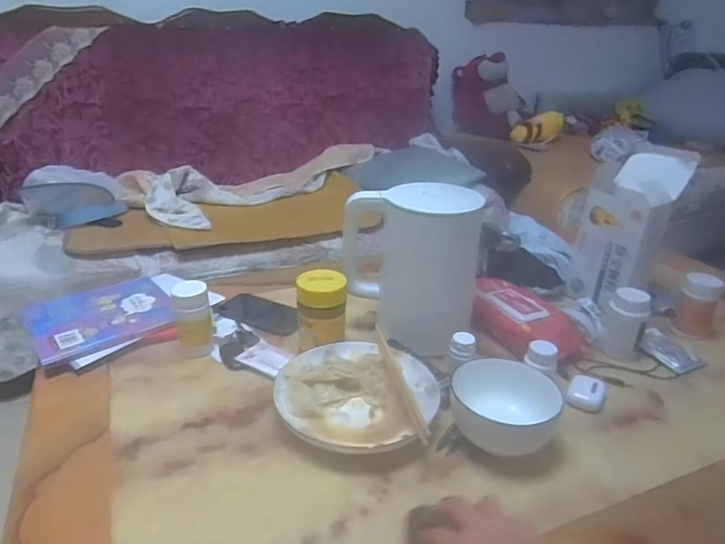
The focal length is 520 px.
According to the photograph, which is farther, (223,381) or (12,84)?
(12,84)

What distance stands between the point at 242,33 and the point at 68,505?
1.586m

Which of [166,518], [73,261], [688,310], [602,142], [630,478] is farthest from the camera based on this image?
[602,142]

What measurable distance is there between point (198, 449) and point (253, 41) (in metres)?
1.529

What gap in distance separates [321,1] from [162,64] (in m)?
0.716

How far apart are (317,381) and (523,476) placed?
0.263m

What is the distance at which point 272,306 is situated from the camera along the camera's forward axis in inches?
34.98

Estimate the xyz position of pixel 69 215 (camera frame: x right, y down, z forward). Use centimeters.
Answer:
(-83.2, -16.1, 144.7)

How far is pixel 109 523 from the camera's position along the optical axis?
19.63 inches

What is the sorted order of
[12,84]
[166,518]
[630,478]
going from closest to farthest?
[166,518], [630,478], [12,84]

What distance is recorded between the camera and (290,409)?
632mm

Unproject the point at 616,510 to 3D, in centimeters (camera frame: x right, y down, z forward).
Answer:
(25.7, 24.2, 54.0)

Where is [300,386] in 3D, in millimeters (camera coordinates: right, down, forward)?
(-78, 144, 654)

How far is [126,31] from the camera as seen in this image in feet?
5.348

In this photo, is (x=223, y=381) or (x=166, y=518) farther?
(x=223, y=381)

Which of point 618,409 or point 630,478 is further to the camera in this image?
point 618,409

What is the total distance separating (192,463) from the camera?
22.36 inches

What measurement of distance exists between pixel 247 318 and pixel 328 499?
0.391 meters

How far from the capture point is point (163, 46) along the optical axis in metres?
1.674

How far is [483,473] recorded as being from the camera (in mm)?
573

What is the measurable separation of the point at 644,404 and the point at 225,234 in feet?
3.660

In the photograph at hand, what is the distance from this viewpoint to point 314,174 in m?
1.839

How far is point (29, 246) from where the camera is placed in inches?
50.94
